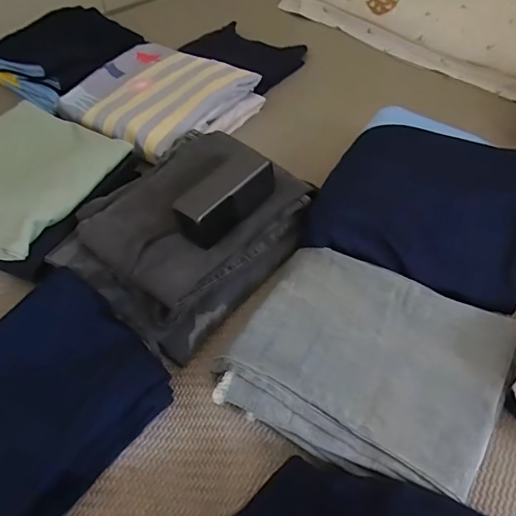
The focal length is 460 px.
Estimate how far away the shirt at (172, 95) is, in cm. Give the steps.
Edge pixels: (58, 113), (261, 77)
Physical size ~ 35.8 cm
Size in pixels = sqrt((261 - 58)**2 + (113 - 77)**2) = 206 px
Distance from the camera = focal length * physical size / size in pixels = 460 * 35.8 / 206 = 79.9 cm
